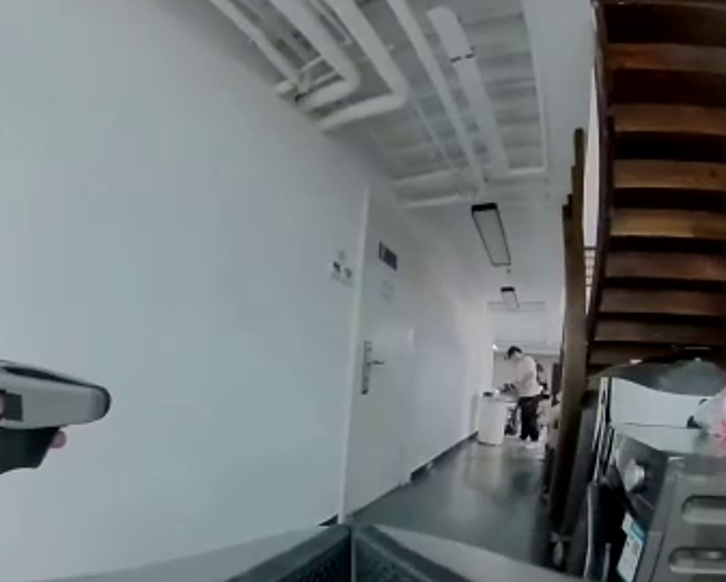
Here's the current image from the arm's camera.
Between the spot at (179, 160) and the spot at (343, 240), the greater distance from the camera belongs to the spot at (343, 240).
Seen from the camera, the spot at (543, 106) lies at a depth of 1.57 m.
The spot at (414, 305) sits 2.79 m from the camera.
The z-distance from the camera to the spot at (242, 352) is 1.20 m.
The distance from the camera to the spot at (602, 376) is 1.27 m.
The distance from the camera to the spot at (231, 225) is 1.22 m.
